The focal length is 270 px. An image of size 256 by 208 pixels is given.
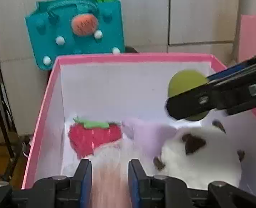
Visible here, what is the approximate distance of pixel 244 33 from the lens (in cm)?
95.2

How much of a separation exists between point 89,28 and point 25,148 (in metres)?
0.689

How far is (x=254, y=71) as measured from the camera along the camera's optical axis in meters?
0.130

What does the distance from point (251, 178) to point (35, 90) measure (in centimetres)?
98.8

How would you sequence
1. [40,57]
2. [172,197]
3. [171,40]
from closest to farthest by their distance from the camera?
[172,197], [40,57], [171,40]

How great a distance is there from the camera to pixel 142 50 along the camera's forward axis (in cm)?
110.7

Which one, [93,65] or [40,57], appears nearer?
[93,65]

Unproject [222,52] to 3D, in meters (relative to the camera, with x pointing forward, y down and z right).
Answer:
(1.206, -0.245, 0.454)

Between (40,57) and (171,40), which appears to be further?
(171,40)

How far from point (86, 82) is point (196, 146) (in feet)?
0.563

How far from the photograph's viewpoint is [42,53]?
817 millimetres

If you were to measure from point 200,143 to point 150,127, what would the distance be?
0.116 m

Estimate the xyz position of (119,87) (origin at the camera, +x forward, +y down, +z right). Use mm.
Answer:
(347, -21, -12)

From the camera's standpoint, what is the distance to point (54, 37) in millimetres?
794

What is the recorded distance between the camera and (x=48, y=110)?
9.69 inches

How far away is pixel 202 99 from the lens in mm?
170

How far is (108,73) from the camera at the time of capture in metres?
0.335
